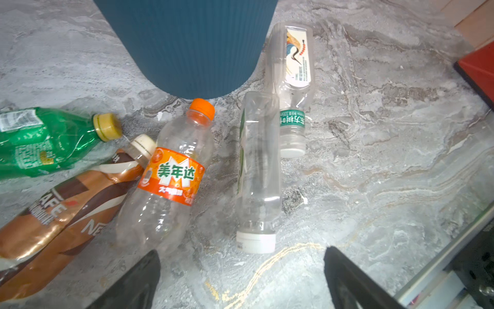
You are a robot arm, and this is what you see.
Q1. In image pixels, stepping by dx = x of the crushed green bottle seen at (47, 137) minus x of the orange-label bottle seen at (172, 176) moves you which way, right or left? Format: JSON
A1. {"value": "left"}

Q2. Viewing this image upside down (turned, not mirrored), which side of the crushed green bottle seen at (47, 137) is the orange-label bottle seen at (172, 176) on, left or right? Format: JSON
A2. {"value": "left"}

